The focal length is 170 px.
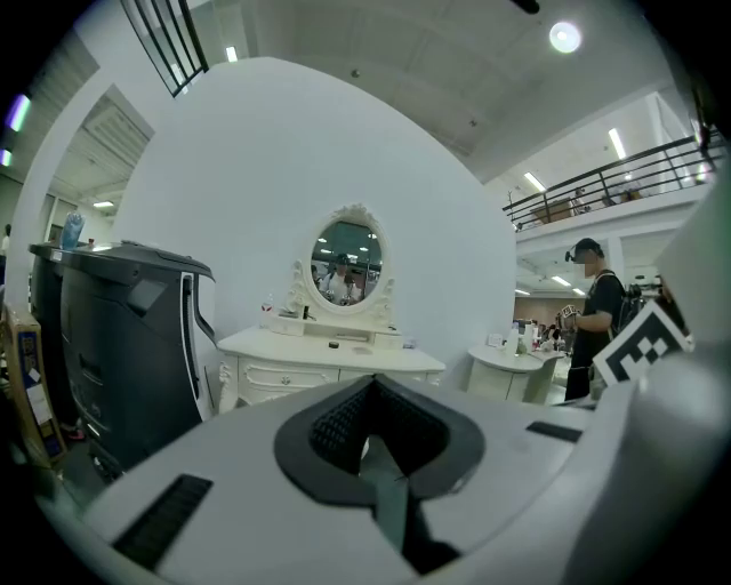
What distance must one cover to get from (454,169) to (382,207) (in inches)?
36.00

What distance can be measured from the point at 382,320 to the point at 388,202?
79.6cm

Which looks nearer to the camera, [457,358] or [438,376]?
[438,376]

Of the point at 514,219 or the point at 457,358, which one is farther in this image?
the point at 514,219

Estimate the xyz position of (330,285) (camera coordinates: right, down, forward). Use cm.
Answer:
(-23.1, -4.0, 104.9)

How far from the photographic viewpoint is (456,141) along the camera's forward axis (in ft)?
11.331

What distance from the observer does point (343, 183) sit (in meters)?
1.020

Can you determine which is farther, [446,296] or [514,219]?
[514,219]

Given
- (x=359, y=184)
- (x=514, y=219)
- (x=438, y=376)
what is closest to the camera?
(x=438, y=376)

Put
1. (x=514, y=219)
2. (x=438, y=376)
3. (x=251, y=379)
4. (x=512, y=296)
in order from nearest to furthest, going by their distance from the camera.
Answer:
(x=251, y=379), (x=438, y=376), (x=512, y=296), (x=514, y=219)

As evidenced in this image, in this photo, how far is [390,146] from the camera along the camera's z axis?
112.2 cm

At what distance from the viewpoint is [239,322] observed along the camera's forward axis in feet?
2.766

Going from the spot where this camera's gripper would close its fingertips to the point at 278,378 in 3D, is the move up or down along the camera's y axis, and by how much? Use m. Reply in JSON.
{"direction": "down", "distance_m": 0.272}

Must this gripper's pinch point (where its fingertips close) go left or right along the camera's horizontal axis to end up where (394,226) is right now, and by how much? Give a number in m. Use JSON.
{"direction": "right", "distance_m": 0.170}

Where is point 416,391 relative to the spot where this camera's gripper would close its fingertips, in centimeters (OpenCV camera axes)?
(1.8, 0.0, -2.7)

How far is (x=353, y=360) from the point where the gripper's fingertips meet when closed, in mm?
612

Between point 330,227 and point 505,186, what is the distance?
5230 millimetres

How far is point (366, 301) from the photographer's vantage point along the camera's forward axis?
1.061 metres

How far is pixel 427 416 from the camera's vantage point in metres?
0.063

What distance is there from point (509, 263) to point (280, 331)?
6.770ft

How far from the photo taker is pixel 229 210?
32.39 inches

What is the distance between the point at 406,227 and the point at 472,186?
37.11 inches

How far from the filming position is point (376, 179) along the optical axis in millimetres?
1082

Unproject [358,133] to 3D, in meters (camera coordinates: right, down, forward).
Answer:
(-0.078, -1.223, 1.051)

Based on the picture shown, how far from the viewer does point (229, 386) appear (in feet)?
1.717

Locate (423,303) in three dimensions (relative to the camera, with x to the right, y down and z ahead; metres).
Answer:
(0.379, 0.082, 1.153)

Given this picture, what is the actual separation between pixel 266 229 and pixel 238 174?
466 millimetres
